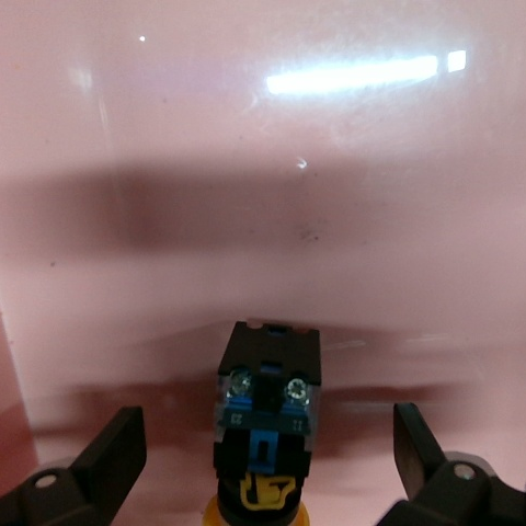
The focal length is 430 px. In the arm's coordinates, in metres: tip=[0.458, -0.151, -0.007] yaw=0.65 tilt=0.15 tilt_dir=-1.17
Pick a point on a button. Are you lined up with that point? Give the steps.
Button: pixel (265, 421)
Going straight down, the gripper lands at: (270, 419)
Offset right in the image ≈ 0.002 m
Offset up in the image ≈ 0.025 m
Image right, in the arm's axes = (cos(yaw), sin(yaw)) = (cos(0.65), sin(0.65)) = (0.796, 0.605)
Image up, in the arm's axes = (-sin(yaw), cos(yaw)) = (-0.605, 0.796)
Move = offset right · image right + offset up · image up = 0.002 · (0.796, 0.605) + 0.025 · (-0.605, 0.796) = (-0.014, 0.021) m
New position = tip + move = (0.458, -0.151) + (-0.014, 0.021) = (0.444, -0.130) m
Length of the move = √((-0.014)² + 0.021²) = 0.025 m
Lined up (within 0.02 m)? 0.025 ≥ 0.02, so no
